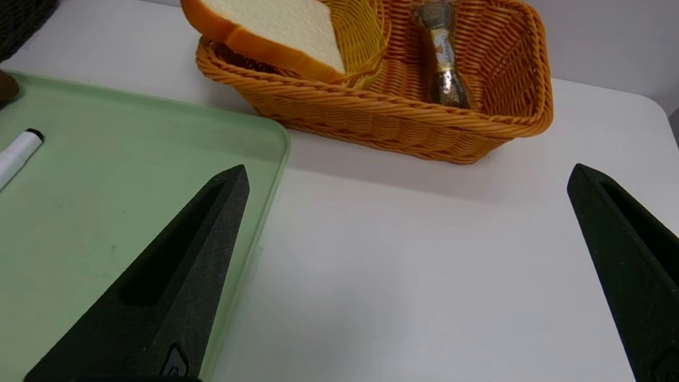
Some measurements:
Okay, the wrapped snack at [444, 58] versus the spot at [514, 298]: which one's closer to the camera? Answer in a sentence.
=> For the wrapped snack at [444, 58] versus the spot at [514, 298], closer to the camera is the spot at [514, 298].
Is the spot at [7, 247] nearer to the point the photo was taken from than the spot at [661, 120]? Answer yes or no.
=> Yes
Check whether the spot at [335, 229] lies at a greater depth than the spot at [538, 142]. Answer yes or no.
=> No
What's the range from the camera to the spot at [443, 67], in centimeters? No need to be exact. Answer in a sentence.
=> The spot at [443, 67] sits 40 cm from the camera.
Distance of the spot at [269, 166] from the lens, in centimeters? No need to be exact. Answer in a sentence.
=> Measured from the camera, the spot at [269, 166] is 39 cm away.
